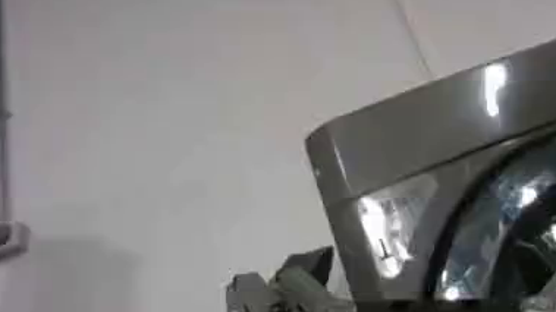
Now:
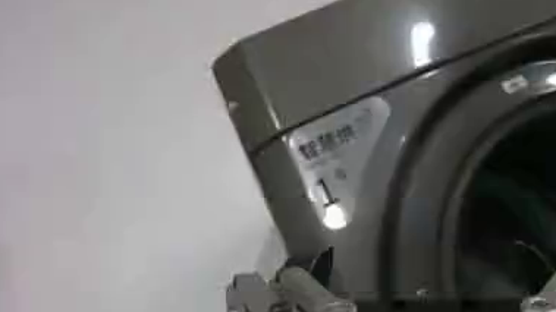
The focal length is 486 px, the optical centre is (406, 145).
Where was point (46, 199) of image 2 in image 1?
[172, 220]
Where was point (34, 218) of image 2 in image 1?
[163, 235]
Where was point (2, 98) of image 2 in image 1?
[146, 134]
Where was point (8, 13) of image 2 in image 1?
[156, 65]
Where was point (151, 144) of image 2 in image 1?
[255, 178]
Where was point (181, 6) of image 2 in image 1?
[286, 60]
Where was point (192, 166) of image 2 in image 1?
[287, 199]
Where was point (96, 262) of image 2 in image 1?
[206, 276]
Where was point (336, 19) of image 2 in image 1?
[402, 106]
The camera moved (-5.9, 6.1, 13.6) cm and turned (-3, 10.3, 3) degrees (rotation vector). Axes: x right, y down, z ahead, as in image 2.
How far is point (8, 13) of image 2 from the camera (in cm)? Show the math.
In image 1: (156, 65)
Lens distortion: small
Without the rotation = (156, 65) rotated by (3, -10.3, -3) degrees = (24, 45)
Disparity in y = 45 − 13 = 32 px
Pixels from centre = 45 − 145 = -100 px
Depth = (focal length × move down − pixels from centre × move ahead) / disparity = (486 × 6.1 − (-100) × 13.6) / 32 = (2964.6 − (-1360)) / 32 = 4324.6 / 32 = 135.1 cm
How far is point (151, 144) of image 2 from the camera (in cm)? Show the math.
In image 1: (255, 178)
Lens distortion: small
Without the rotation = (255, 178) rotated by (3, -10.3, -3) degrees = (154, 165)
Disparity in y = 165 − 144 = 21 px
Pixels from centre = 165 − 145 = 20 px
Depth = (focal length × move down − pixels from centre × move ahead) / disparity = (486 × 6.1 − 20 × 13.6) / 21 = (2964.6 − 272) / 21 = 2692.6 / 21 = 128.2 cm
